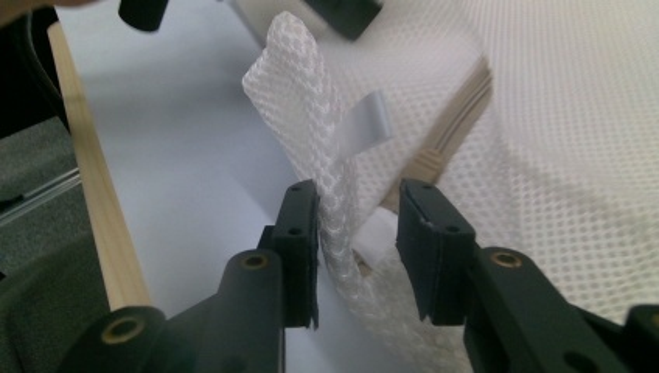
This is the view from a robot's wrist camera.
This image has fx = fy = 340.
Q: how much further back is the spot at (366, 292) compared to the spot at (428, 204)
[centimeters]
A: 2.6 cm
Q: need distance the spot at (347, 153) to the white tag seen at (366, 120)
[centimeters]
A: 1.6 cm
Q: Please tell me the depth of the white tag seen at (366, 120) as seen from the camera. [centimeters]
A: 11.6 cm
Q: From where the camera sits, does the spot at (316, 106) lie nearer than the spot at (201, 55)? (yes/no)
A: Yes
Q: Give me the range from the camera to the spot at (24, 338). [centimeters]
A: 27.6 cm
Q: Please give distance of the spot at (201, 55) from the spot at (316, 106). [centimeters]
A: 18.3 cm
